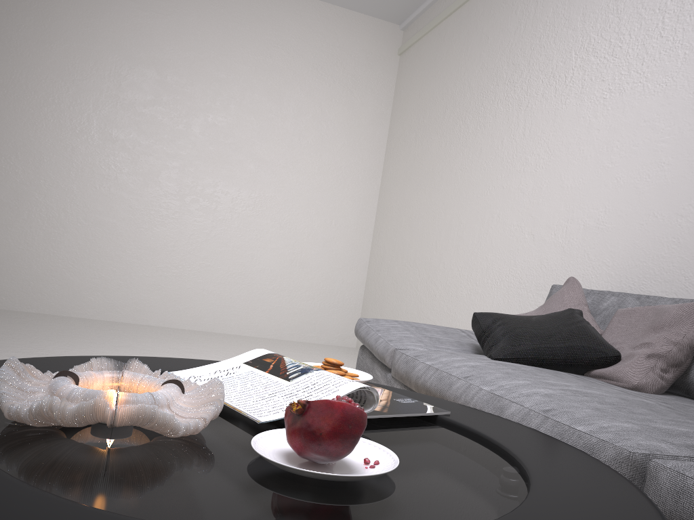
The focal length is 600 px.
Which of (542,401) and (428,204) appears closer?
(542,401)

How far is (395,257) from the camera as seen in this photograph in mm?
5246

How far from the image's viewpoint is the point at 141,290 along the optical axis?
5181 mm

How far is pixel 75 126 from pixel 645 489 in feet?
16.9

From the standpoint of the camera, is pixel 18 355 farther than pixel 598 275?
Yes

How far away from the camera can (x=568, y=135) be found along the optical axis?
3.21 meters

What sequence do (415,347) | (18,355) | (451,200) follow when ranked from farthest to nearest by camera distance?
(451,200)
(18,355)
(415,347)

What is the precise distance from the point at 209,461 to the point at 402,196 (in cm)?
476

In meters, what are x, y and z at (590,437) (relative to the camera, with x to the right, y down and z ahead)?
(0.41, 0.33, 1.12)

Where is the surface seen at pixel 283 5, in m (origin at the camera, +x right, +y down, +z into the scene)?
(-0.81, -2.36, 5.55)

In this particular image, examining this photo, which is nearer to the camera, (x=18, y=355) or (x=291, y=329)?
(x=18, y=355)

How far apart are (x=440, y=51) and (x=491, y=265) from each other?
2.20m

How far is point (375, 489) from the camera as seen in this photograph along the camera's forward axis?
615 mm

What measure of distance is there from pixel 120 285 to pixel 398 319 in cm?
238

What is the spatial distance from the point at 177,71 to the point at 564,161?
3588 mm

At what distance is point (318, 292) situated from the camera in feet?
18.7

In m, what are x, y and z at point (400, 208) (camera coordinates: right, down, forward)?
(0.26, -0.46, 5.30)

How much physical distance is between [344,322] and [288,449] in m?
5.12

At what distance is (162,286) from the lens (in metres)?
5.24

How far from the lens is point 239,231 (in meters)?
5.45

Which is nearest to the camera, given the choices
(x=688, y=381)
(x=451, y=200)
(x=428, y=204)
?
(x=688, y=381)

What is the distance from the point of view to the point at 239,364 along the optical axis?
1035mm

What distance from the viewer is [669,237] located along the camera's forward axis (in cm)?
247
